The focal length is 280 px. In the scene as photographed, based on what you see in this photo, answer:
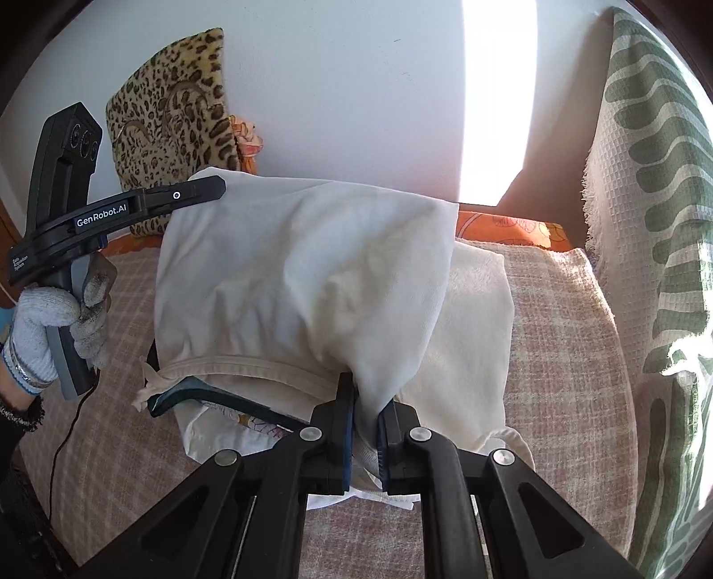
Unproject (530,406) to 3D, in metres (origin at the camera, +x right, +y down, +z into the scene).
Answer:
(0.141, 0.081, 0.184)

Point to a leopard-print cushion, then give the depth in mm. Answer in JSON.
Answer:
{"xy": [174, 120], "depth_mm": 283}

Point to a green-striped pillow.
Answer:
(660, 232)

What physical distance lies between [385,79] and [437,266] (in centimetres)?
34.5

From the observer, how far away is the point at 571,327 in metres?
0.22

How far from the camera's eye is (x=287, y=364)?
14.7 cm

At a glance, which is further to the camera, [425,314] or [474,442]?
[474,442]

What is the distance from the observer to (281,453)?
6.7 centimetres

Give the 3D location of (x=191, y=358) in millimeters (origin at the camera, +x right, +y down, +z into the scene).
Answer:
(-120, 36, 167)

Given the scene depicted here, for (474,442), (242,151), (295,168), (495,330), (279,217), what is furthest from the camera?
(295,168)

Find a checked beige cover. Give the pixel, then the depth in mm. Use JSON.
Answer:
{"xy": [562, 339], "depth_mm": 212}

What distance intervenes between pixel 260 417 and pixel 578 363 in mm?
272

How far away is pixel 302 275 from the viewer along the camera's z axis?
0.15 meters

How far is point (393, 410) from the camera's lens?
91 millimetres

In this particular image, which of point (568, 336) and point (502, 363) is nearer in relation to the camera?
point (502, 363)

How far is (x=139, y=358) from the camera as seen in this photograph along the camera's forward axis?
0.25 m

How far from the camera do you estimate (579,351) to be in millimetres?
201

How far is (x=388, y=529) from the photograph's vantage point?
0.480 feet

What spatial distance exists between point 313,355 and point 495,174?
42.6cm

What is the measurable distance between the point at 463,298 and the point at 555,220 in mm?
365

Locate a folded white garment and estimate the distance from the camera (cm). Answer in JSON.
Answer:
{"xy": [303, 276], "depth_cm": 14.6}
